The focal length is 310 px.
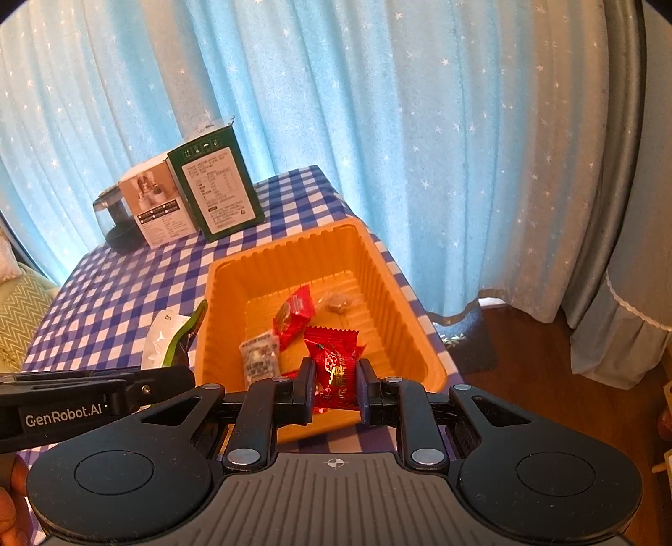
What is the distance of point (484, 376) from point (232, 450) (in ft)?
3.854

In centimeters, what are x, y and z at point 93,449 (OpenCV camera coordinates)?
(-5.3, 3.5, 4.7)

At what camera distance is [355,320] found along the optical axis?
36.7cm

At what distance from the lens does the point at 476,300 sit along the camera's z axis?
121.5cm

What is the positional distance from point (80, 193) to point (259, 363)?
112.2 cm

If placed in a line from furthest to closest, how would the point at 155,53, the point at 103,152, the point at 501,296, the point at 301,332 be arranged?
the point at 501,296
the point at 103,152
the point at 155,53
the point at 301,332

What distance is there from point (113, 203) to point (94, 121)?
41.1 cm

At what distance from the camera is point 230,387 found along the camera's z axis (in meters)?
0.299

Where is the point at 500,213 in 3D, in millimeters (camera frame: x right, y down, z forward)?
(557, -259, 933)

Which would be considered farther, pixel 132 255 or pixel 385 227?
pixel 385 227

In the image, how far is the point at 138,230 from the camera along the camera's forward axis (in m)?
0.658

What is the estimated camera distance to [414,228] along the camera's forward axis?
95.1 cm

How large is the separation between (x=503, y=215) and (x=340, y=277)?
800 millimetres

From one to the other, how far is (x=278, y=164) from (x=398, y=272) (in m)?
0.556

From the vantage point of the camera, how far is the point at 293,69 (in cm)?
62.0

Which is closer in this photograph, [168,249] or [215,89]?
[168,249]

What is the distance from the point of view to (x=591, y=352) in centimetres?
86.2

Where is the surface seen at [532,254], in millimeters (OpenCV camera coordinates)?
(736, -135, 1003)

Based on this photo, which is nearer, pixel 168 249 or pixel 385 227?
pixel 168 249

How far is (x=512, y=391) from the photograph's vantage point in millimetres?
969

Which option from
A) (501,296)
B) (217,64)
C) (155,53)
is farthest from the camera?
(501,296)

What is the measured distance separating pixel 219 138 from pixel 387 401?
0.527m

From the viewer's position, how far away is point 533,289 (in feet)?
3.537
